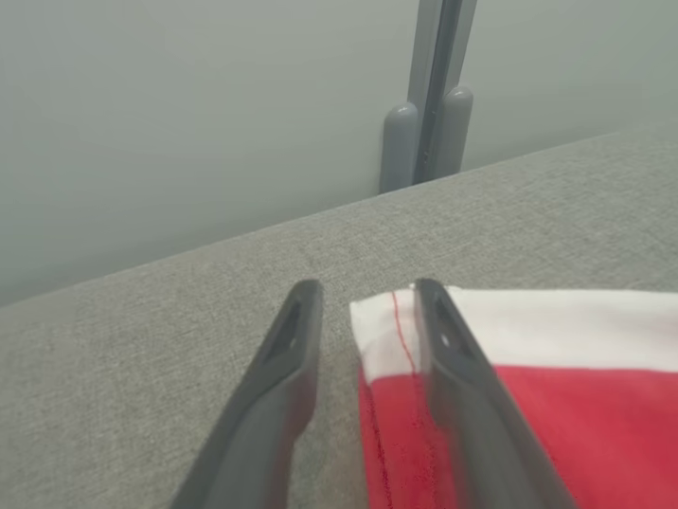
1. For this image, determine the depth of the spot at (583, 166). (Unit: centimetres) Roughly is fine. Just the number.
21
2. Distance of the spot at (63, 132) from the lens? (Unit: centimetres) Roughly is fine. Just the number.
36
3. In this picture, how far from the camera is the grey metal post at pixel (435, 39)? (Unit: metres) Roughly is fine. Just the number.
0.46
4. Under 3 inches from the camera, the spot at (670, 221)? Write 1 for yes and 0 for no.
0
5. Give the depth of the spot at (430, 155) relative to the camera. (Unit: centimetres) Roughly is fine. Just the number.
56
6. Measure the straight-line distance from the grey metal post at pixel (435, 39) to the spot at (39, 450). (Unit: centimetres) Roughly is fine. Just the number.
47
